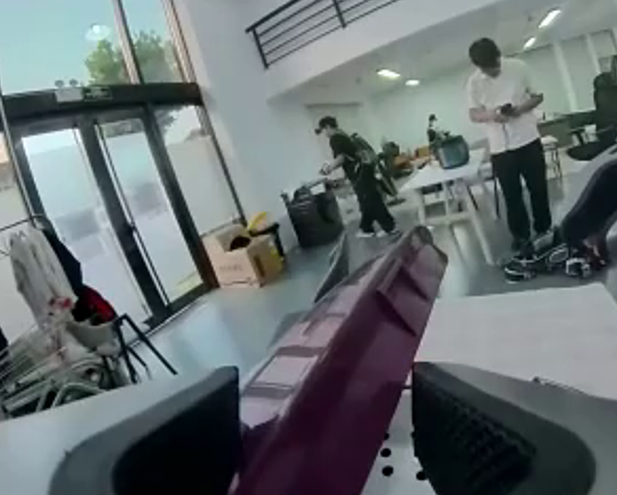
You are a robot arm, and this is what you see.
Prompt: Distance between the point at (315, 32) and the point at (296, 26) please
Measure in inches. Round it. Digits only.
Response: 14

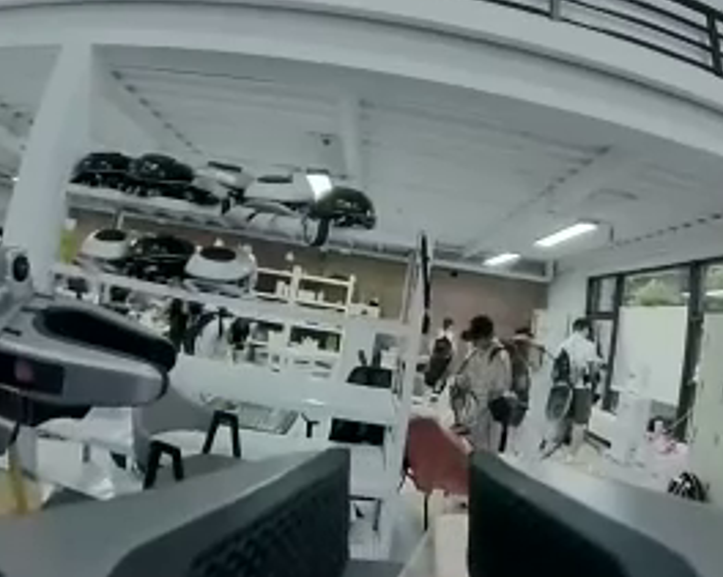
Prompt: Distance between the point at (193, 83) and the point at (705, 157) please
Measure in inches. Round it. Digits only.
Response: 136

